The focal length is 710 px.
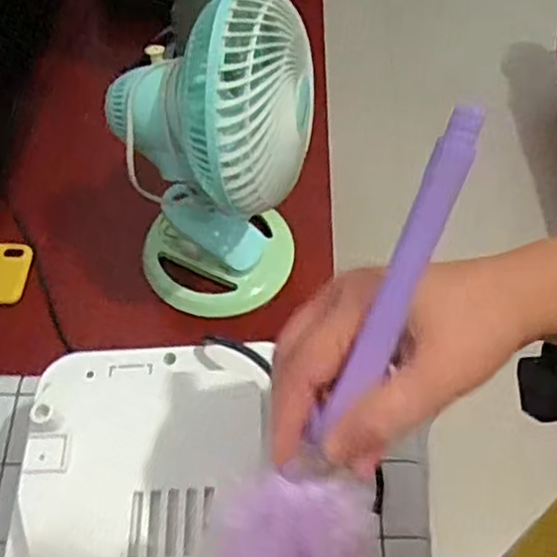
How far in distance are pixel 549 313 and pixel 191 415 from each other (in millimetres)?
241

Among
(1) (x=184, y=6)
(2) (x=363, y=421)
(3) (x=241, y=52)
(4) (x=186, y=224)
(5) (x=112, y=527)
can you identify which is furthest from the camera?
(1) (x=184, y=6)

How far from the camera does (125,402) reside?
0.474 meters

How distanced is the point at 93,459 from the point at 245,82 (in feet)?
1.018

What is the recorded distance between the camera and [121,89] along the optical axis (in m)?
0.675

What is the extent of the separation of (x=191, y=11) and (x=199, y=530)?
2.483ft

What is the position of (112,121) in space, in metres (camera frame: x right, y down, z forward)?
(-0.163, -0.155, 0.695)

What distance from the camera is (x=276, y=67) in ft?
1.951

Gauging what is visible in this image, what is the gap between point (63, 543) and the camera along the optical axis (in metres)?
0.427

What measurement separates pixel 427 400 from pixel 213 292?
1.758ft

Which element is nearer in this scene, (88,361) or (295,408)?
(295,408)

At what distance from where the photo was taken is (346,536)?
13.02 inches

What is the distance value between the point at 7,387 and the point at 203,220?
0.932 feet

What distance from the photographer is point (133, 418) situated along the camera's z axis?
1.532 ft

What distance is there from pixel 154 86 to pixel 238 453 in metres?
0.369

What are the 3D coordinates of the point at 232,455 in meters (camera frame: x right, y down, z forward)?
(-0.029, 0.110, 0.450)

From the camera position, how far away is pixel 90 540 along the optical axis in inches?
16.88

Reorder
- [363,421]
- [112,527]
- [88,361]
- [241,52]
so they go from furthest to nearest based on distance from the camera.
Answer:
[241,52], [88,361], [112,527], [363,421]

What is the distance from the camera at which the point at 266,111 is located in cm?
59.4

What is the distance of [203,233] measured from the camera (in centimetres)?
80.7

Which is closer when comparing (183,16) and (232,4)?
(232,4)

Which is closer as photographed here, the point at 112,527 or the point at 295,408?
the point at 295,408

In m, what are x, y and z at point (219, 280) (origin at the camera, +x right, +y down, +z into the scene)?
(-0.068, 0.002, 0.821)
